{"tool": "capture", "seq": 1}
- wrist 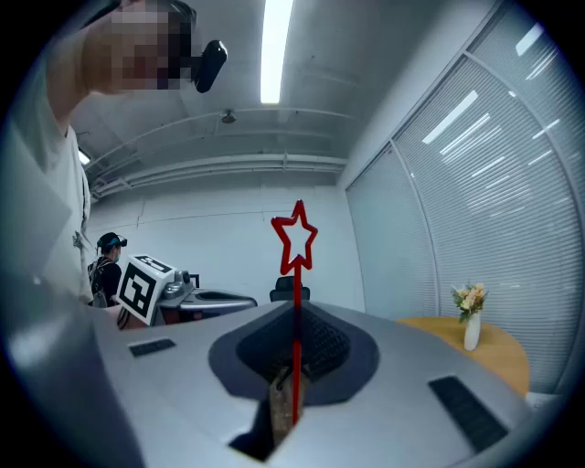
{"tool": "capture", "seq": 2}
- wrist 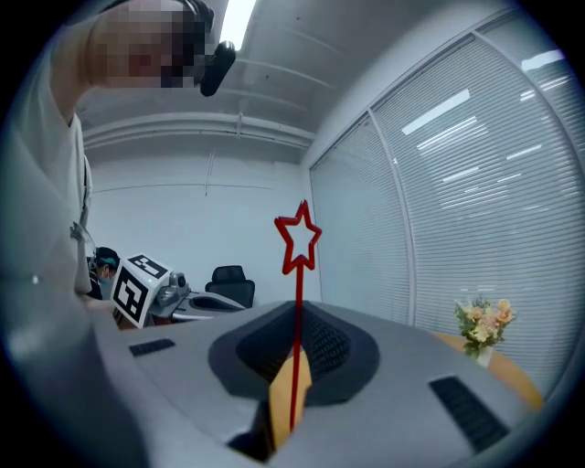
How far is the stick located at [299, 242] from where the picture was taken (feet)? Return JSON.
{"estimate_ft": 5.8}
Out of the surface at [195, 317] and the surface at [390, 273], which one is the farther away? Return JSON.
{"estimate": "surface at [390, 273]"}
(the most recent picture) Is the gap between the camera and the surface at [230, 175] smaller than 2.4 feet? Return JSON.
{"estimate": false}
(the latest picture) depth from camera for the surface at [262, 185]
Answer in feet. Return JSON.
{"estimate_ft": 5.9}
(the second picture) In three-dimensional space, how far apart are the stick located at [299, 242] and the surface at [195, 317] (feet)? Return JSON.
{"estimate_ft": 5.4}
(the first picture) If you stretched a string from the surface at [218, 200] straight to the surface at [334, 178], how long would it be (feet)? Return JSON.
{"estimate_ft": 6.9}
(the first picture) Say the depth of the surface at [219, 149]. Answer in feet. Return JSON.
{"estimate_ft": 7.0}
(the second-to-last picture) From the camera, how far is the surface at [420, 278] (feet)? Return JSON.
{"estimate_ft": 3.0}
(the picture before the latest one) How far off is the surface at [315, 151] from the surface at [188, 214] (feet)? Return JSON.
{"estimate_ft": 8.2}
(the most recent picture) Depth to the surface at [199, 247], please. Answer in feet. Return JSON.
{"estimate_ft": 4.5}
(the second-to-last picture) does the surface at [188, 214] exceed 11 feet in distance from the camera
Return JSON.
{"estimate": false}
